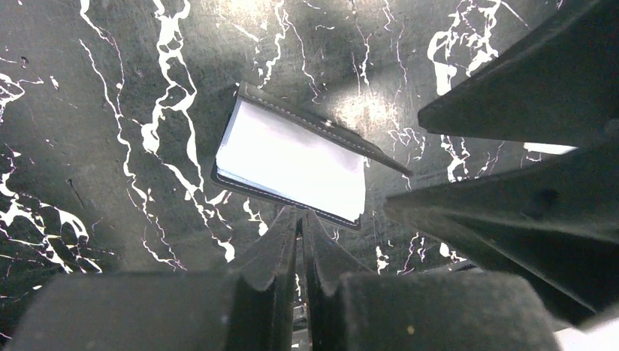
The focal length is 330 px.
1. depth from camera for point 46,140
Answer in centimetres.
Roughly 20.9 centimetres
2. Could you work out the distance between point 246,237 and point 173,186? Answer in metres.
Roughly 0.071 metres
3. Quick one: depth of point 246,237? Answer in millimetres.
Roughly 266 millimetres
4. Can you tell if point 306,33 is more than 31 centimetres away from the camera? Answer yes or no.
No
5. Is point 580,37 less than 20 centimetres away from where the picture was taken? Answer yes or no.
Yes
